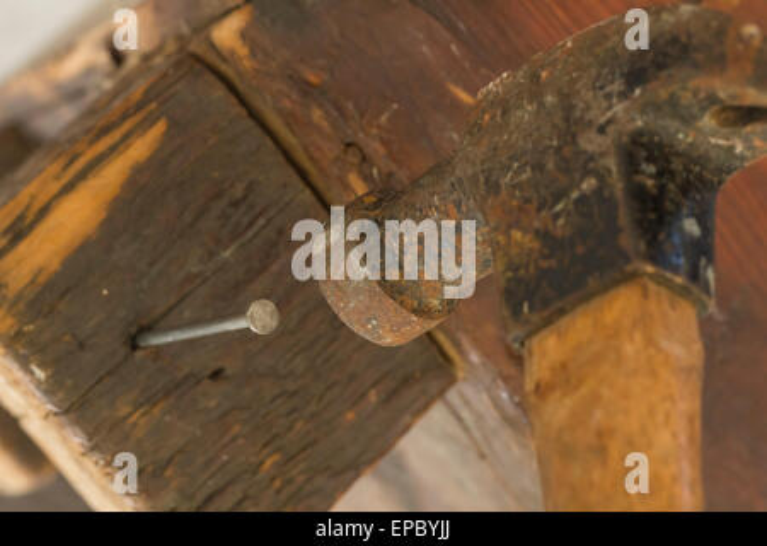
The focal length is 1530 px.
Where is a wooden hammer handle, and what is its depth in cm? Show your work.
Location: (619, 403)
Edge pixels: (612, 509), (628, 282)
Size in the image = sqrt((628 - 612)^2 + (509 - 282)^2) = 228 px
Real size ≈ 4.0 cm
Depth = focal length * real size / size in the image = 1530 * 4.0 / 228 = 26.8 cm
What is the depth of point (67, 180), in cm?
34.8
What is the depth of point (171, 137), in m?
0.36
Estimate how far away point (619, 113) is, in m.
0.28
